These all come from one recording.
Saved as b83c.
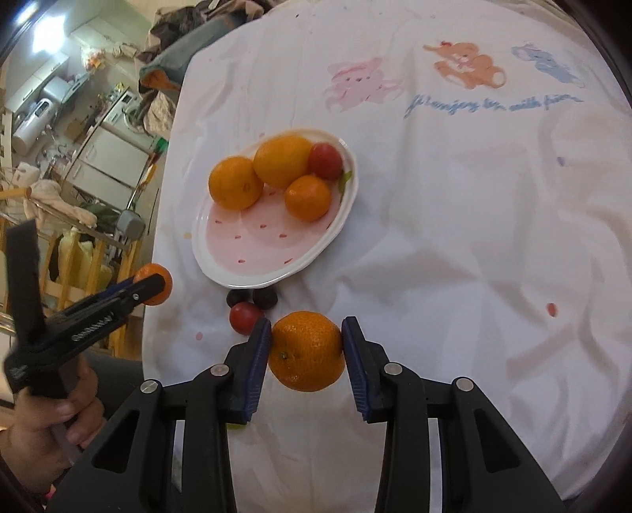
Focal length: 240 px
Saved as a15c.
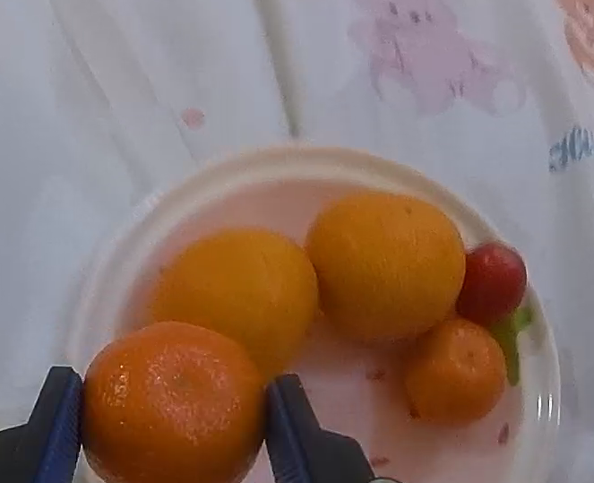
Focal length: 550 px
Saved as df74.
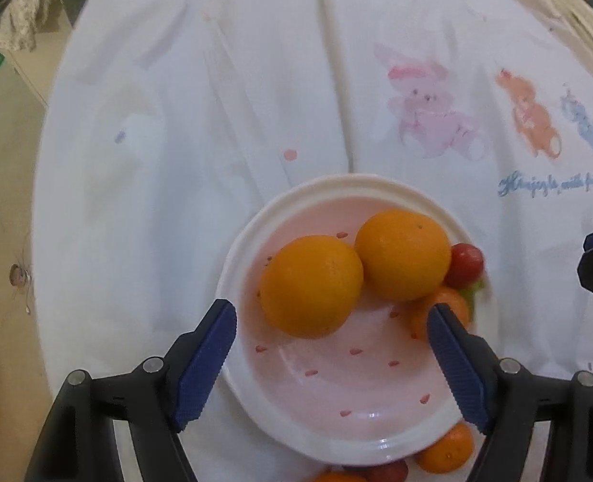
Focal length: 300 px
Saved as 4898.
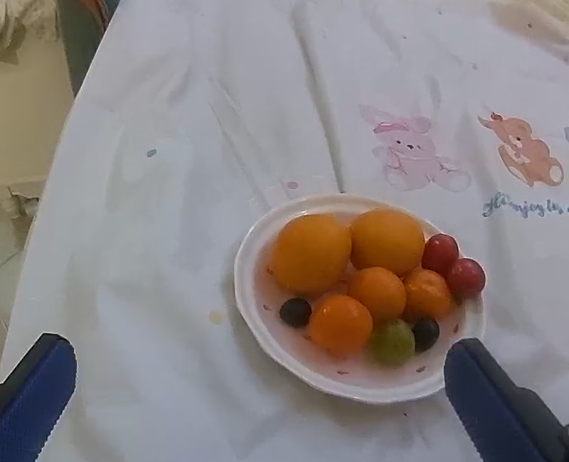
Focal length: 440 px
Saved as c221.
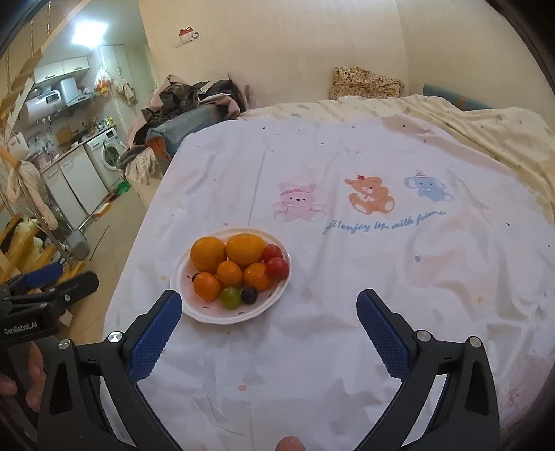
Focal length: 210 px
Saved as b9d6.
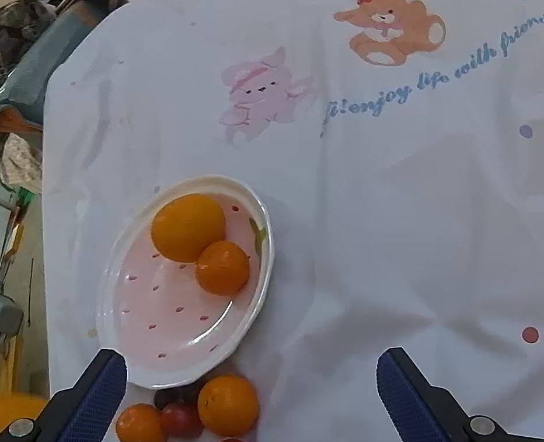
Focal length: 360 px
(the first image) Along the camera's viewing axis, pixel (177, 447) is 0.142 m out.
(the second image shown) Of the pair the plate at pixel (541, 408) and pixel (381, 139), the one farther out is pixel (381, 139).
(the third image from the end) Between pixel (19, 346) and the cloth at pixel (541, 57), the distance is 0.942 m.
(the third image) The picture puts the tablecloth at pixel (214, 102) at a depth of 0.221 m.
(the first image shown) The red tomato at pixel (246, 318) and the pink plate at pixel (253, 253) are 0.072 m apart.
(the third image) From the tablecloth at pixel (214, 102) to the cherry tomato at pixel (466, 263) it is 0.230 m.
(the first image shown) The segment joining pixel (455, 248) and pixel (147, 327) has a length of 0.353 m.
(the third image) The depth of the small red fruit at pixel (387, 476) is 0.148 m.
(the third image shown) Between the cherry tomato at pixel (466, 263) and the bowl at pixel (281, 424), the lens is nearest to the bowl.
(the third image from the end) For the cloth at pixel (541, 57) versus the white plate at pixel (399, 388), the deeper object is the cloth.
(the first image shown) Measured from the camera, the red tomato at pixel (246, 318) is 0.207 m away.
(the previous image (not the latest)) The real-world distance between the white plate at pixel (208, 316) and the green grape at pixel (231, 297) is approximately 0.042 m.
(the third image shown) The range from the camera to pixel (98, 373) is 0.146 m.
